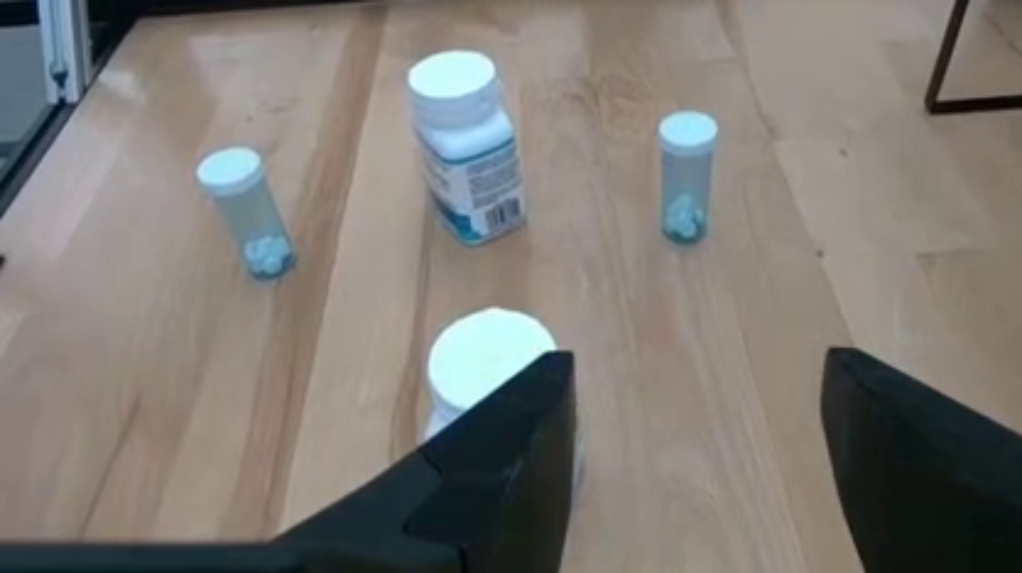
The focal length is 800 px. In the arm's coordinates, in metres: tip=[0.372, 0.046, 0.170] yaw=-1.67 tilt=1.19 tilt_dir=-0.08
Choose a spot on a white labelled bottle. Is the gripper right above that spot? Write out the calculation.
White labelled bottle: at (464, 148)
Spot straight below the gripper: below the image
Error right in the image ≈ -0.088 m
Error up in the image ≈ 0.224 m
Image right, in the arm's axes = (cos(yaw), sin(yaw)) = (cos(-1.67), sin(-1.67)) = (-0.099, -0.995)
Image up, in the arm's axes = (-sin(yaw), cos(yaw)) = (0.995, -0.099)
Move = error right × image right + error up × image up = -0.088 × (-0.099, -0.995) + 0.224 × (0.995, -0.099) = (0.232, 0.065) m
Goal = tip + move = (0.372, 0.046) + (0.232, 0.065) = (0.604, 0.111) m
Length of the move = √(0.232² + 0.065²) = 0.241 m
Lined up (within 0.02 m)? 0.241 ≥ 0.02, so no
